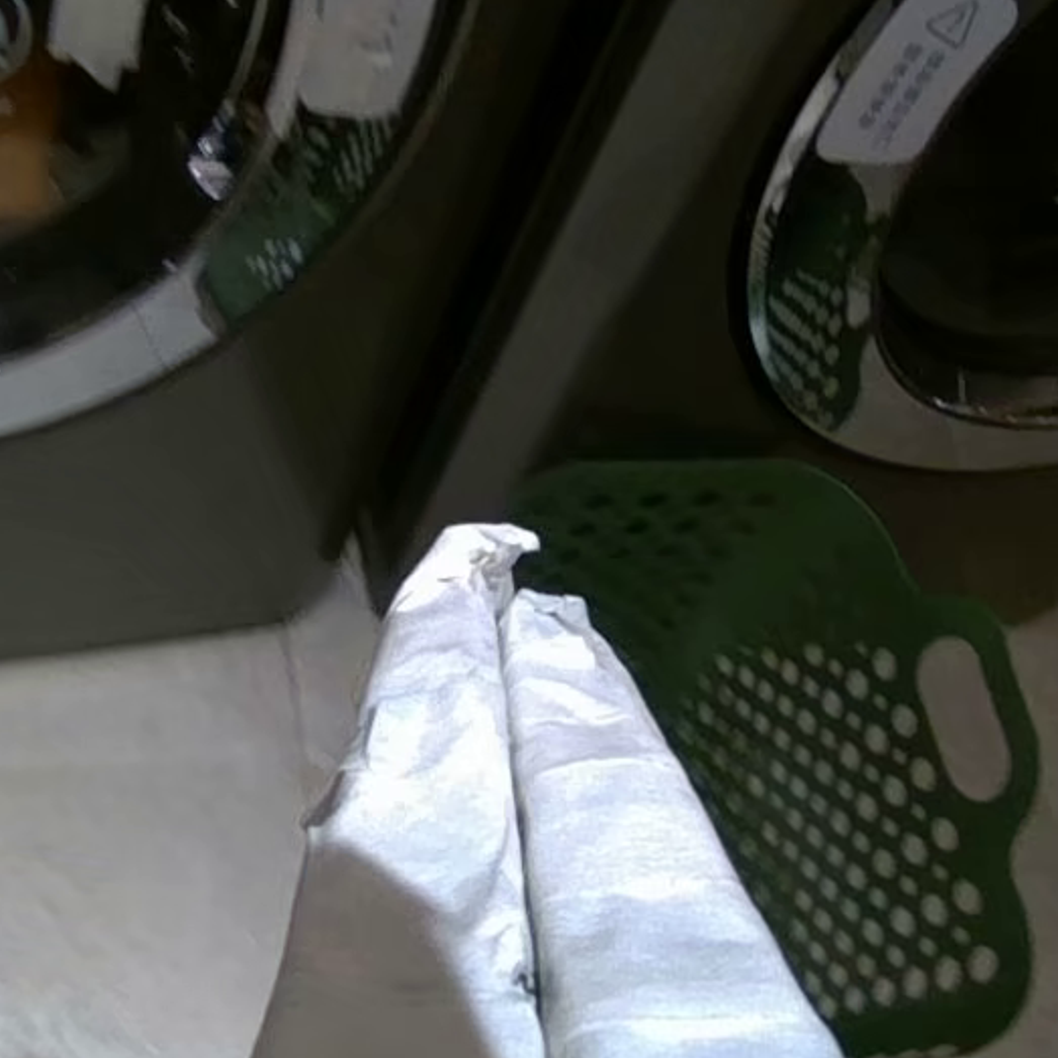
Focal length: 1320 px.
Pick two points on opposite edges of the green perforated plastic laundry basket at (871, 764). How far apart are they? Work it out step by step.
Real size ≈ 37.4 cm
Edge pixels: (664, 463), (1026, 990)
Size in the image = √((1026 - 664)² + (990 - 463)²) = 639 px
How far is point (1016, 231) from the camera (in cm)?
70.8
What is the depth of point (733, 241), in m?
0.672
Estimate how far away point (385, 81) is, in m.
0.569
